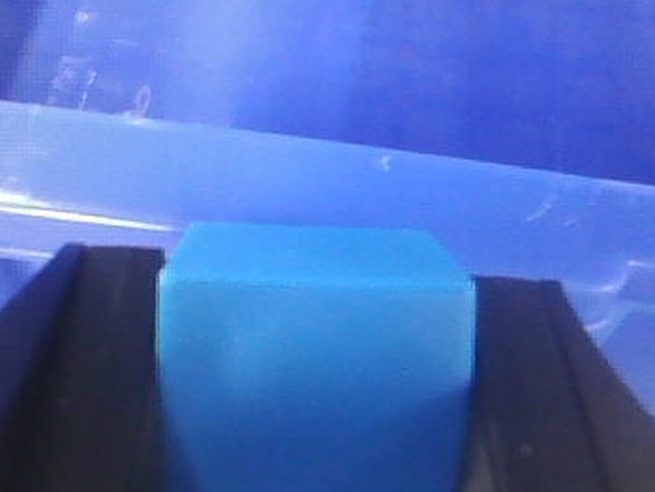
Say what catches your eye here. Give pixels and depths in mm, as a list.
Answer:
- light blue block (318, 408): 100 mm

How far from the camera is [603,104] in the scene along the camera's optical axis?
0.383 metres

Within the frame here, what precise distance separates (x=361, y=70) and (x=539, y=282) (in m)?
0.276

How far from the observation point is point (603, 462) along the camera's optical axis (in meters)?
0.083

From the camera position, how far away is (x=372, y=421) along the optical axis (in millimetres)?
100

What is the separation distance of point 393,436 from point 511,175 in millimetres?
76

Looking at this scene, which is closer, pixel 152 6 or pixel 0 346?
pixel 0 346

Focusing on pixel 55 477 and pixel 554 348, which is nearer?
pixel 55 477

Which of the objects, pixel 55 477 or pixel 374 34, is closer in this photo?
pixel 55 477

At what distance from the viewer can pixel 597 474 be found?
0.082 m

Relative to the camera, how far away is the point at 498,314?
4.10 inches

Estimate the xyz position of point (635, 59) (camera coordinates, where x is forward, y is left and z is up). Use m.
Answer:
(0.395, -0.132, 0.080)

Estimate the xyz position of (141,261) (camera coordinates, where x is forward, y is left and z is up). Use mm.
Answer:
(107, 21, -2)

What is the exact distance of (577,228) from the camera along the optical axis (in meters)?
0.162

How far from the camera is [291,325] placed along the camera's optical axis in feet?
0.317

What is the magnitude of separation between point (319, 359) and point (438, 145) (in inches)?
10.97

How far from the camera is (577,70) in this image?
1.279 ft

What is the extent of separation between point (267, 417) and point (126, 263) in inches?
0.95
